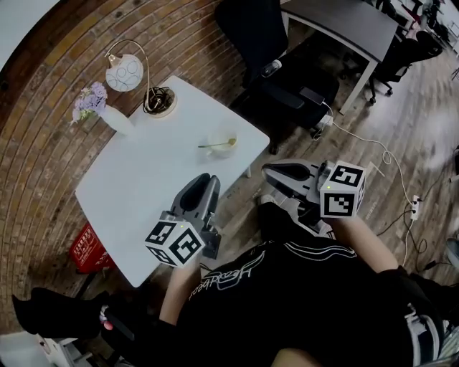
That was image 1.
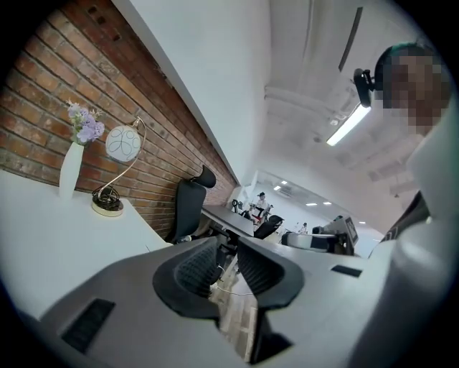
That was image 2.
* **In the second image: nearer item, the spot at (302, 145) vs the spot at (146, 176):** The spot at (146, 176).
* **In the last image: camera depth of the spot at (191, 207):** 979mm.
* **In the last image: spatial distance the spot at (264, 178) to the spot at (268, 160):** 2130mm.
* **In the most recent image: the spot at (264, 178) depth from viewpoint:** 5086mm.
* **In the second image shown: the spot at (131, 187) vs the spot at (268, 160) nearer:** The spot at (131, 187).
